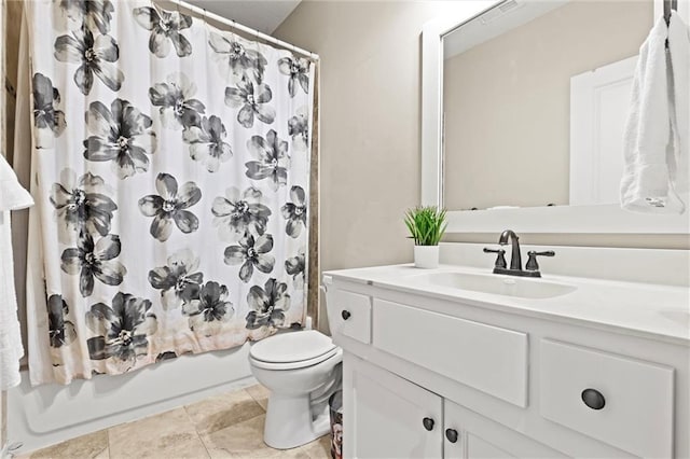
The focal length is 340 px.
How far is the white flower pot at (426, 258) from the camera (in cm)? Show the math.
Edges: (413, 256), (439, 256)
Real size ≈ 9.9 cm
Size in pixels = 439 - 413 = 26 px
Depth = focal length · real size / size in pixels = 340 · 9.9 / 26 = 129.5 cm
